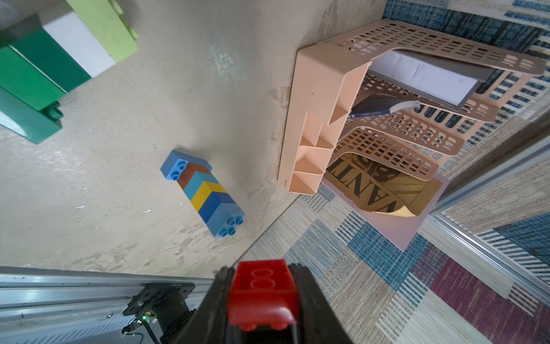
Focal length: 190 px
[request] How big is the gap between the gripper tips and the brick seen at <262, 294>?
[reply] approximately 17 millimetres
